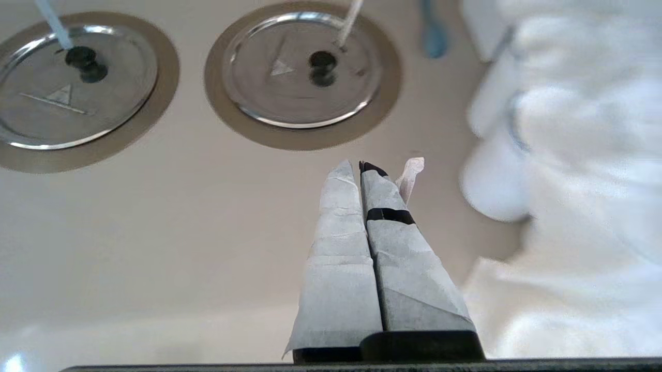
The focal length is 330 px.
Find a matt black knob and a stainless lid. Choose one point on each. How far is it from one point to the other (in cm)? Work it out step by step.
Matt black knob: pixel (81, 55), depth: about 50.6 cm
Stainless lid: pixel (274, 88), depth: about 50.7 cm
Difference across the image: about 30.3 cm
Depth difference = 50.7 - 50.6 = 0.1 cm
Distance = sqrt(difference across the image^2 + depth difference^2) = sqrt(30.3^2 + 0.1^2) = 30.3 cm
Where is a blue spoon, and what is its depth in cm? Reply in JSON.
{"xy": [435, 43], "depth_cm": 53.9}
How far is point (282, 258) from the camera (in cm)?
39.3
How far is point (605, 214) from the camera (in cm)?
27.7
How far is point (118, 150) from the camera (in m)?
0.459
